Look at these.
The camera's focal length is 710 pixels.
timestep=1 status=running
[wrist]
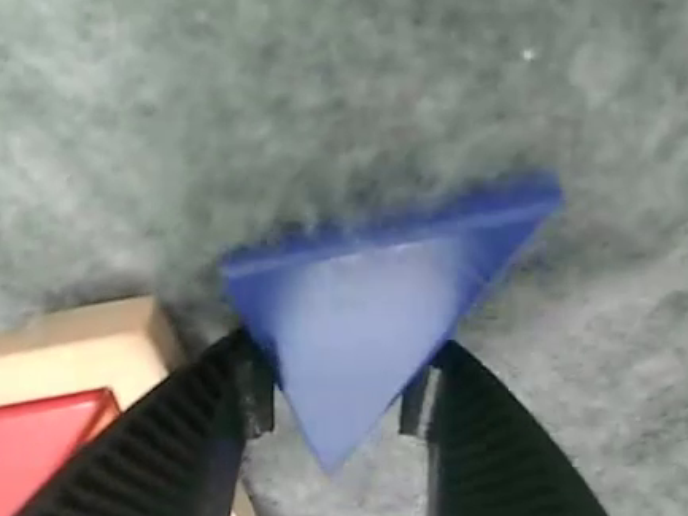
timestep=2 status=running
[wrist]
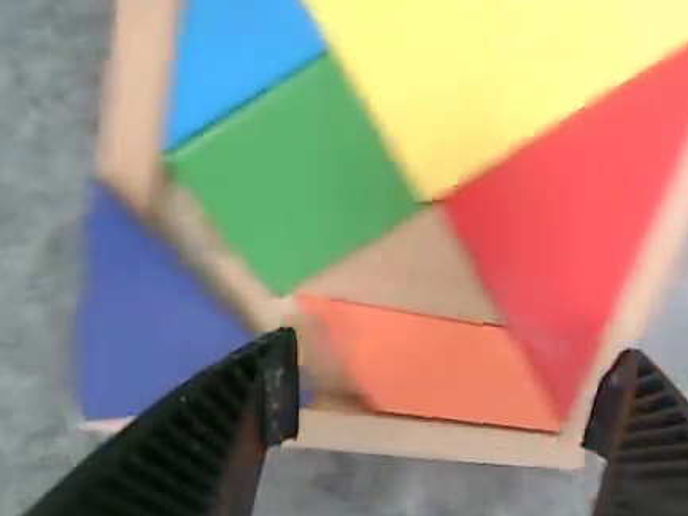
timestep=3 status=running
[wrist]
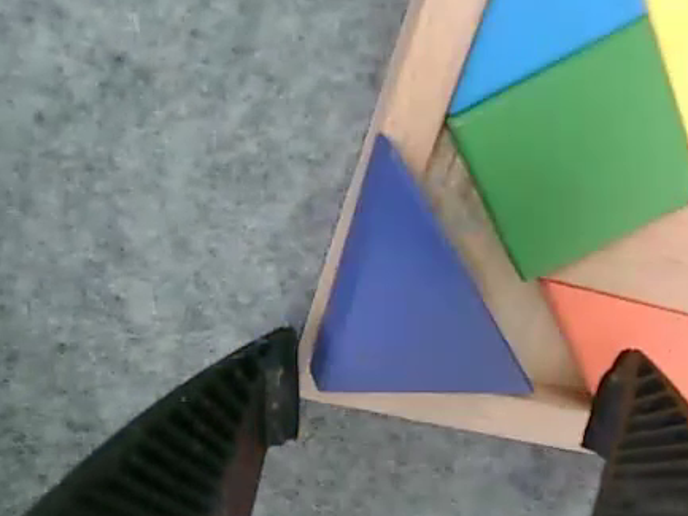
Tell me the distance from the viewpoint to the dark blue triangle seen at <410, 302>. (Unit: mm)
129 millimeters
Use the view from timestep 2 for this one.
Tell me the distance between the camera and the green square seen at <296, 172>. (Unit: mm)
132 millimeters
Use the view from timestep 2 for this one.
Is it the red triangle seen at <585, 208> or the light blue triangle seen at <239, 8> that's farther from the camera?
The red triangle
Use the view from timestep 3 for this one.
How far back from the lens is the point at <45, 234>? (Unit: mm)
132 millimeters
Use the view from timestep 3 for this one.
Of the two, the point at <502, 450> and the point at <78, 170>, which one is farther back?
The point at <502, 450>
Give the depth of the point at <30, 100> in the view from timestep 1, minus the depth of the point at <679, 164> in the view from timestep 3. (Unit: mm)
-34 millimeters
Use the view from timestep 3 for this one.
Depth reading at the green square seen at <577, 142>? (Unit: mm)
123 millimeters
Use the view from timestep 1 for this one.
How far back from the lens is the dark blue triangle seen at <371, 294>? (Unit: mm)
103 millimeters
